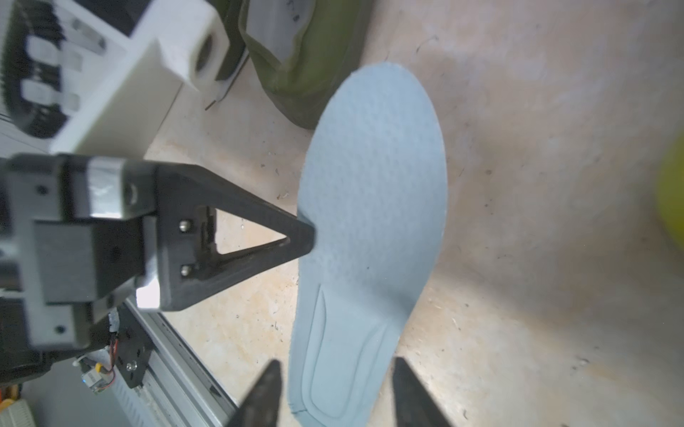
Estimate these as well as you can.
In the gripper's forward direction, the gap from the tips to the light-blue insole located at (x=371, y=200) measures 5.2 cm.
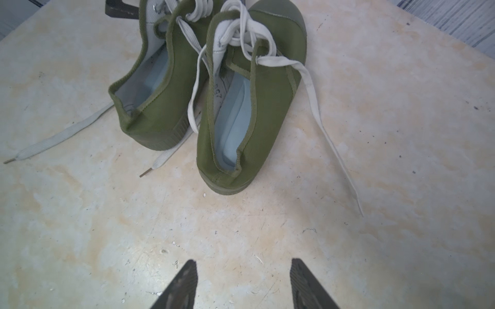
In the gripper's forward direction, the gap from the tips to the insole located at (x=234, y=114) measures 14.8 cm.
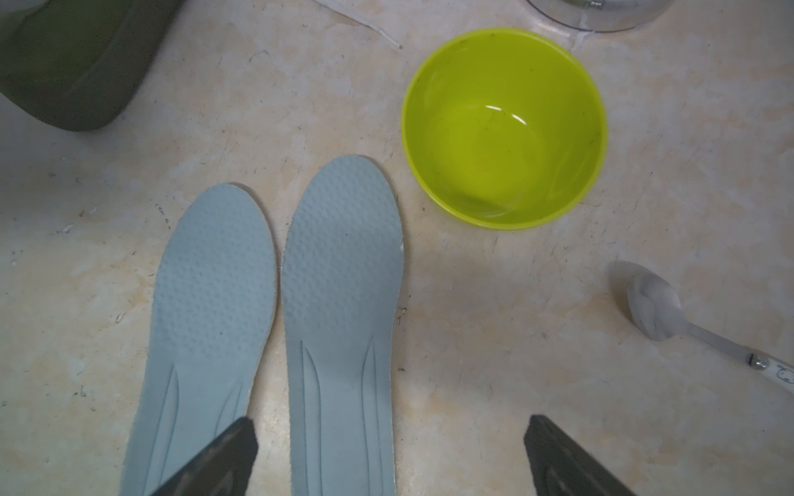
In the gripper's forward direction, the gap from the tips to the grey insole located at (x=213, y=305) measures 9.2 cm.
